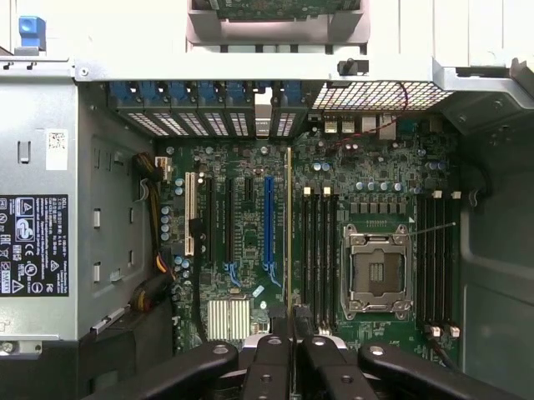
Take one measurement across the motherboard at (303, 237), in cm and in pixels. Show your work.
Physical span ≈ 31.8 cm
Edge pixels: (161, 237), (458, 239)
Span in the image = √((458 − 161)² + (239 − 237)²) = 297 px
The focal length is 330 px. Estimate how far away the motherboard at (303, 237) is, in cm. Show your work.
Depth = focal length × physical span ÷ span in the image = 330 × 31.8 ÷ 297 = 35.3 cm
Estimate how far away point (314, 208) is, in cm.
34.7
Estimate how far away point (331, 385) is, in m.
0.080
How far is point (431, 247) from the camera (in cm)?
35.0
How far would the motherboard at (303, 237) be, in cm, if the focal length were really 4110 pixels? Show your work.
Depth = focal length × physical span ÷ span in the image = 4110 × 31.8 ÷ 297 = 440.1 cm
